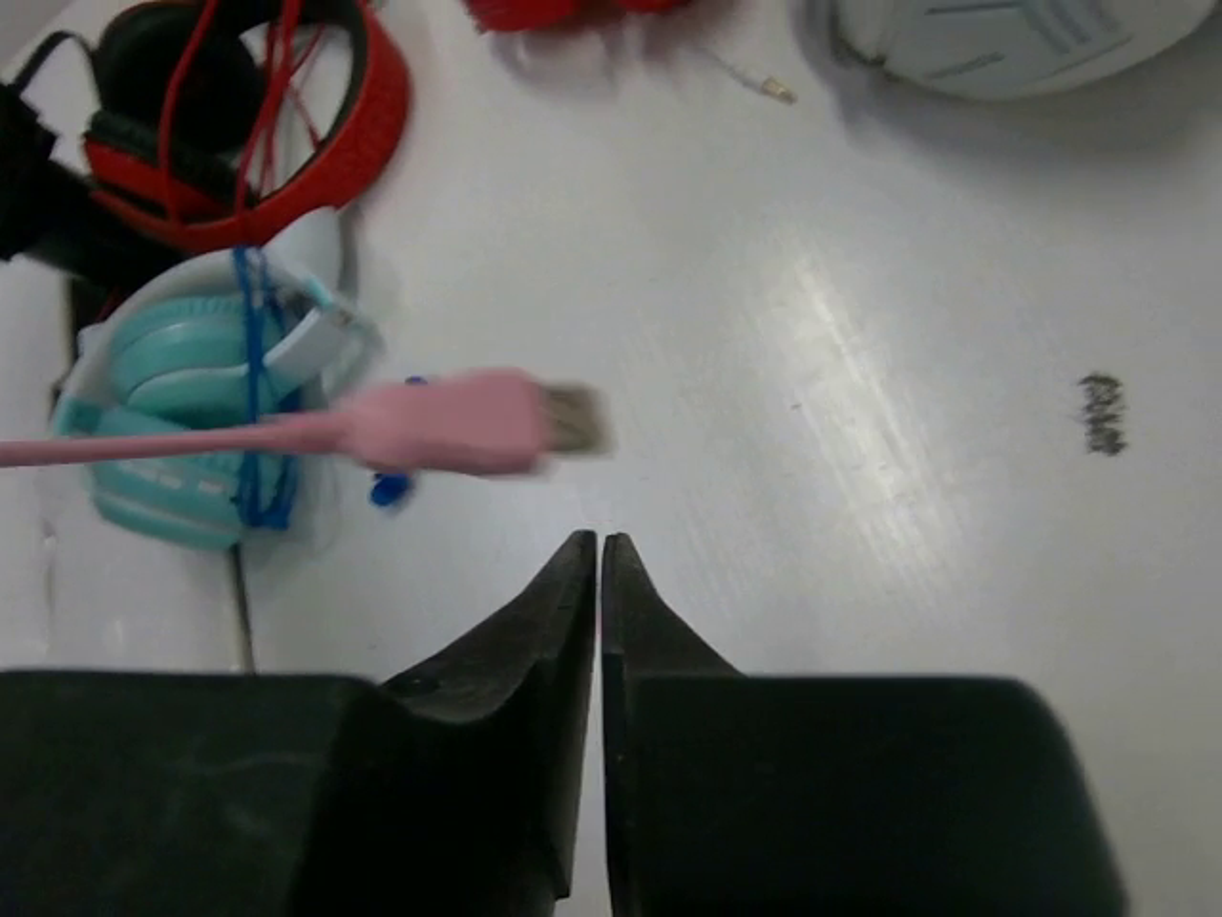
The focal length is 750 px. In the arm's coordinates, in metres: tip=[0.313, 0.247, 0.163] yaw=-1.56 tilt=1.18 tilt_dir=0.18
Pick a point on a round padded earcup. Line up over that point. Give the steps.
Round padded earcup: pixel (142, 46)
Where the gripper would land: (767, 605)
Offset right in the image ≈ -0.316 m
Offset up in the image ≈ 0.307 m
Image right, in the arm's axes = (cos(yaw), sin(yaw)) = (cos(-1.56), sin(-1.56)) = (0.011, -1.000)
Image up, in the arm's axes = (-sin(yaw), cos(yaw)) = (1.000, 0.011)
Move = offset right * image right + offset up * image up = -0.316 * (0.011, -1.000) + 0.307 * (1.000, 0.011) = (0.304, 0.319) m
Target = tip + move = (0.313, 0.247) + (0.304, 0.319) = (0.617, 0.566) m
Distance to move = sqrt(0.304^2 + 0.319^2) = 0.441 m
Lined up before the move (within 0.02 m)? 0.441 >= 0.02, so no
